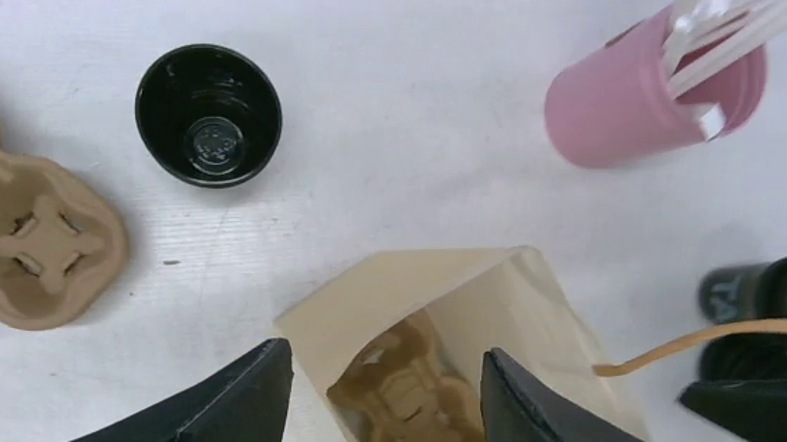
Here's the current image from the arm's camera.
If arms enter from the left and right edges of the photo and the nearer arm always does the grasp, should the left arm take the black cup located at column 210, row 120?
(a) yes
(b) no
a

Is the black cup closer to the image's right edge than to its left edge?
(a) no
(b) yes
a

